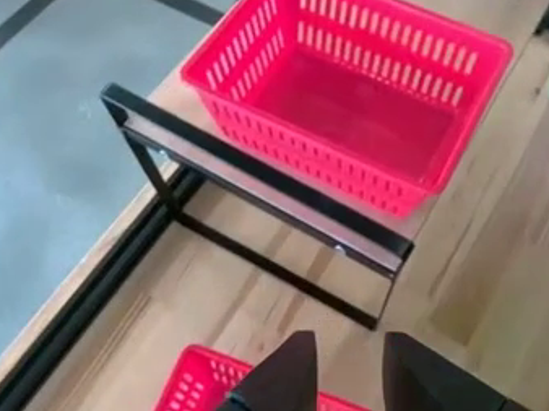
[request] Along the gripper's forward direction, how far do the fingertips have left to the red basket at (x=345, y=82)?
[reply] 27.9 cm.
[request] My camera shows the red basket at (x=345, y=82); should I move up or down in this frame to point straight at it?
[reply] Up.
